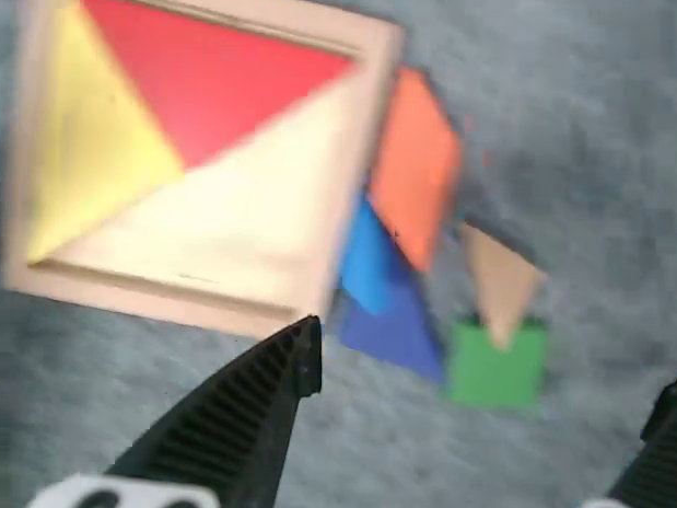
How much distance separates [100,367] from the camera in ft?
0.694

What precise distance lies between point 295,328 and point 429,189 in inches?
3.32

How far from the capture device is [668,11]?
16.9 cm

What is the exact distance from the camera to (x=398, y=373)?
8.12 inches

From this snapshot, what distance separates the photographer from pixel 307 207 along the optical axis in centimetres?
18.6

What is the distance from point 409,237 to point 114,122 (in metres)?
0.116

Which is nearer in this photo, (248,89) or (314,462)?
(248,89)

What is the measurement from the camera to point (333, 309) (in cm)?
20.0

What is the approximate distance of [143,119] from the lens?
182 millimetres

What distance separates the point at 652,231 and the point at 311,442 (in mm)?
163

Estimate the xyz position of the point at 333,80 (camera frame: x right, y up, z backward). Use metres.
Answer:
(-0.002, 0.060, -0.172)

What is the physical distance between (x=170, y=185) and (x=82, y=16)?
65 millimetres

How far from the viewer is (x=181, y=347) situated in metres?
0.207

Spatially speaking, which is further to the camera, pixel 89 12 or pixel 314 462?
pixel 314 462

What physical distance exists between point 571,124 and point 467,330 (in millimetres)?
86

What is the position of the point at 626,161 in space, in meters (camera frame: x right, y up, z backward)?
(0.107, 0.034, -0.182)

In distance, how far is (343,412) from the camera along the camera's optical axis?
21.2cm

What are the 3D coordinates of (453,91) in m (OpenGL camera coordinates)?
(0.042, 0.059, -0.178)

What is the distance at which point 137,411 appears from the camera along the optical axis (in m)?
0.216

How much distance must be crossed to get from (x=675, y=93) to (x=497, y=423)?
14.5cm
